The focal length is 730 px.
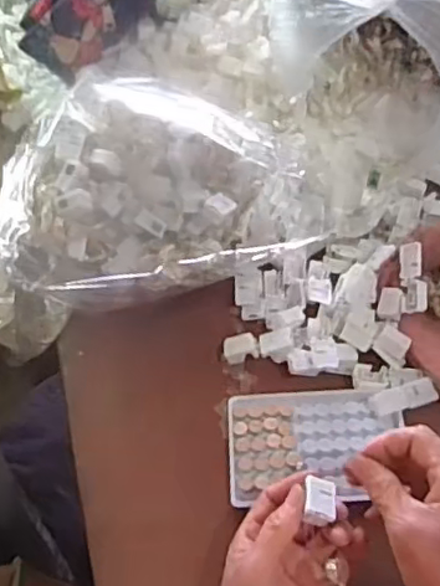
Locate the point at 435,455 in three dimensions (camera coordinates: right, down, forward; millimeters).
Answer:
(124, 93, 408)

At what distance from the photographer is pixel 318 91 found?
71.7cm

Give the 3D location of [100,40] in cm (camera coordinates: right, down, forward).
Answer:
(-12.5, -26.2, 81.7)

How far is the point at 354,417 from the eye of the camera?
1.772 feet

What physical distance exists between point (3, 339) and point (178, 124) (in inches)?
8.87

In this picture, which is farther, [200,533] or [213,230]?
[213,230]

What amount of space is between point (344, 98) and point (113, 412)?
1.207ft

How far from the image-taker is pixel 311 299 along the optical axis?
0.604 metres

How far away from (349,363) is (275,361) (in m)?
0.059

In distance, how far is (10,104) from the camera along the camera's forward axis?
831mm

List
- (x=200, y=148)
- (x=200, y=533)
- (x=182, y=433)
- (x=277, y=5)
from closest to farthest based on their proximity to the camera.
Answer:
(x=200, y=533), (x=182, y=433), (x=200, y=148), (x=277, y=5)

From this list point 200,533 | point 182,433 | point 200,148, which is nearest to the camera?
point 200,533

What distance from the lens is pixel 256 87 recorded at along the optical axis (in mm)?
749

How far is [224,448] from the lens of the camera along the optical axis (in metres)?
0.530

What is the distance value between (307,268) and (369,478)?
243 millimetres

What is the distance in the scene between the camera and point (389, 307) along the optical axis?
0.601 meters

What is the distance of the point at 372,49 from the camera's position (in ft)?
2.302

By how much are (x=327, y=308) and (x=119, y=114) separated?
0.748ft

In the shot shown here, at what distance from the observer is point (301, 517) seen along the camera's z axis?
41.9 cm

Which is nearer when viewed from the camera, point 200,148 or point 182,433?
point 182,433

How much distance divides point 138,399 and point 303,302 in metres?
0.157

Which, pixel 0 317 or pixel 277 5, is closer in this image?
pixel 0 317

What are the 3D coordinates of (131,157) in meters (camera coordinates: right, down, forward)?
(-0.069, -0.104, 0.595)
